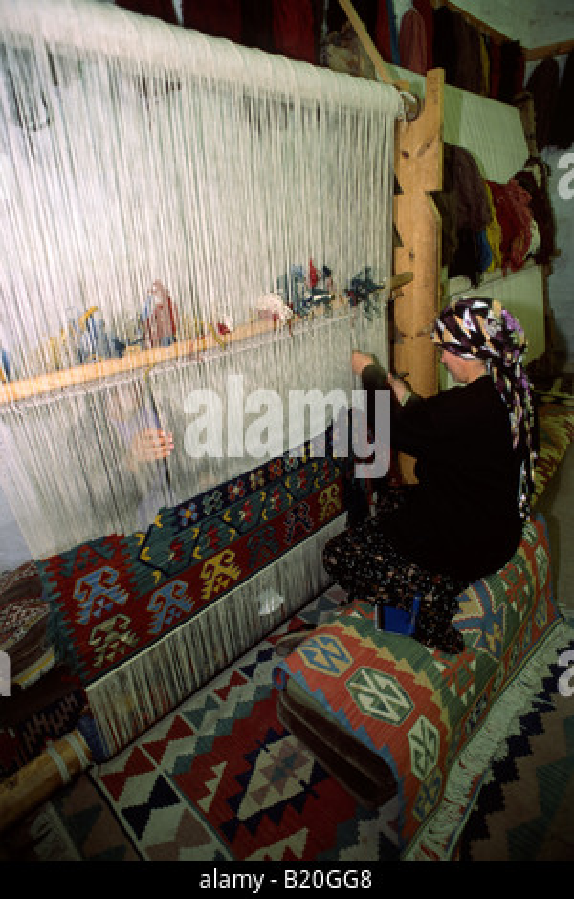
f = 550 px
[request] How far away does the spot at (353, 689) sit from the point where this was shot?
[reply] 1.30 metres
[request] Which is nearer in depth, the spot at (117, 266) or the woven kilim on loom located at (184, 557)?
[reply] the spot at (117, 266)
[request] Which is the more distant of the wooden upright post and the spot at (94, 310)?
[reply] the wooden upright post
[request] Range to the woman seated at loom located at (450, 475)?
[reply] 1.39 metres
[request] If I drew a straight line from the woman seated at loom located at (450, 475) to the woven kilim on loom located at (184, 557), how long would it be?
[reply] 0.71 metres
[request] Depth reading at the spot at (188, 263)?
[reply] 1.09 metres
